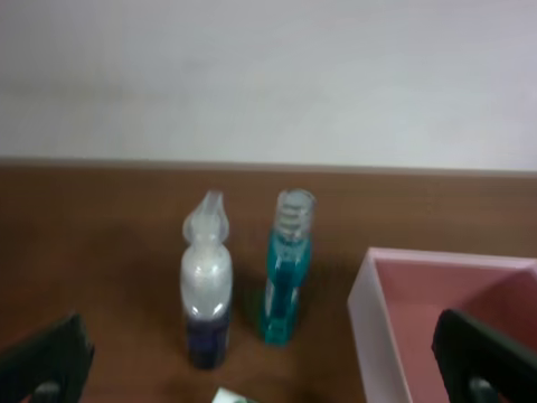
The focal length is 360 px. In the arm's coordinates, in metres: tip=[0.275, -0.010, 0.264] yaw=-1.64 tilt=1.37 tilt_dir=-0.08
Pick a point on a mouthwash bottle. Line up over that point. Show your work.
Mouthwash bottle: pixel (289, 250)
Where the gripper would land: below the image
Gap right in the image: about 0.032 m
Gap up in the image: about 0.172 m
Image right, in the arm's axes = (cos(yaw), sin(yaw)) = (cos(-1.64), sin(-1.64)) = (-0.069, -0.998)
Image up, in the arm's axes = (-sin(yaw), cos(yaw)) = (0.998, -0.069)
Move = gap right * image right + gap up * image up = 0.032 * (-0.069, -0.998) + 0.172 * (0.998, -0.069) = (0.169, -0.044) m
Goal = tip + move = (0.275, -0.010) + (0.169, -0.044) = (0.444, -0.054) m
Distance to move = sqrt(0.169^2 + (-0.044)^2) = 0.175 m
Lined up to begin with (within 0.02 m)? 0.175 >= 0.02, so no
